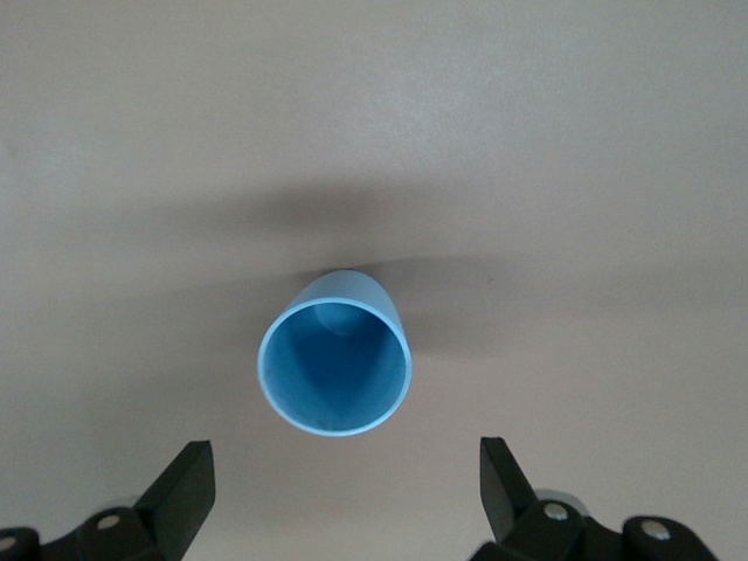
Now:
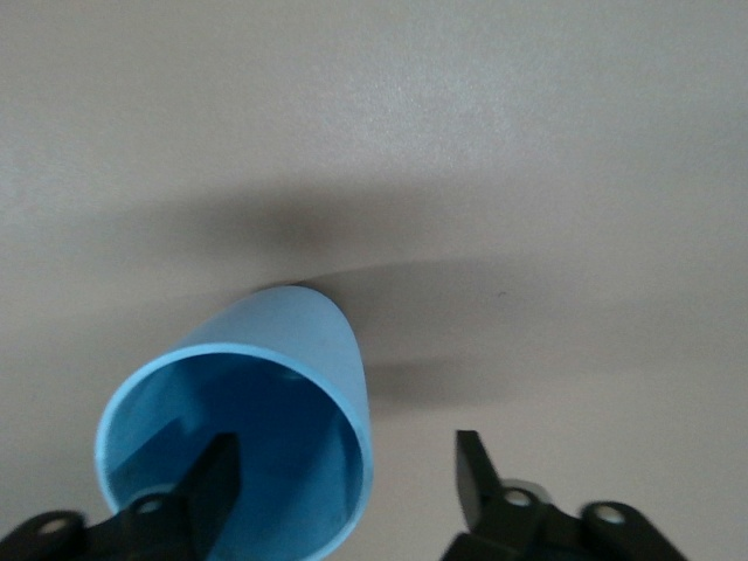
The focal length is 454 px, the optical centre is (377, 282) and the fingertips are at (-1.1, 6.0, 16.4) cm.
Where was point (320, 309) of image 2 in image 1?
[372, 283]
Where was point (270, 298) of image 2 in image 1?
[337, 276]
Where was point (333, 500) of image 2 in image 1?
[384, 394]
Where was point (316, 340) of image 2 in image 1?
[378, 298]
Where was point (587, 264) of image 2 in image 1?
[554, 259]
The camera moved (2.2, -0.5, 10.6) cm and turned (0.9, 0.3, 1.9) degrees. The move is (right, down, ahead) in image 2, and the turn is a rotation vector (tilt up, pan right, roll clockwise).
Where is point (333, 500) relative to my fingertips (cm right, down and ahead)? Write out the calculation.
In image 1: (384, 394)
Lens distortion: small
With the camera's turn undone = (384, 394) rotated by (-0.9, -0.3, -1.9) degrees = (385, 401)
Disparity in y = 401 - 500 = -99 px
Pixels from centre = 401 - 282 = 119 px
Depth = (focal length × move down - pixels from centre × move ahead) / disparity = (454 × (-0.5) - 119 × 10.6) / (-99) = (-227 - 1261.4) / (-99) = -1488.4 / (-99) = 15.0 cm
Right of the camera = (x - centre x) × depth / focal length = (333 - 377) × 15.0 / 454 = -1.5 cm
Down from the camera = (y - centre y) × depth / focal length = (500 - 282) × 15.0 / 454 = 7.2 cm
From the fingertips = (right, down, depth) - fingertips = (-1.5, 7.2, 15.0) - (-1.1, 6.0, 16.4) = (-0.4, 1.2, -1.4) cm
Between the fingers? maybe
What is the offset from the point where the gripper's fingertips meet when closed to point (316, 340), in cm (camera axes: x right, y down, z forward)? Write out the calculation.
In image 1: (378, 298)
Lens distortion: small
With the camera's turn undone = (378, 298) rotated by (-0.9, -0.3, -1.9) degrees = (376, 305)
Disparity in x = 376 - 316 = 60 px
Pixels from centre = 376 - 377 = -1 px
Depth = (focal length × move right - pixels from centre × move ahead) / disparity = (454 × 2.2 - (-1) × 10.6) / 60 = (998.8 - (-10.6)) / 60 = 1009.4 / 60 = 16.8 cm
Right of the camera = (x - centre x) × depth / focal length = (316 - 377) × 16.8 / 454 = -2.3 cm
Down from the camera = (y - centre y) × depth / focal length = (340 - 282) × 16.8 / 454 = 2.1 cm
From the fingertips = (right, down, depth) - fingertips = (-2.3, 2.1, 16.8) - (-1.1, 6.0, 16.4) = (-1.2, -3.9, 0.4) cm
Between the fingers? no
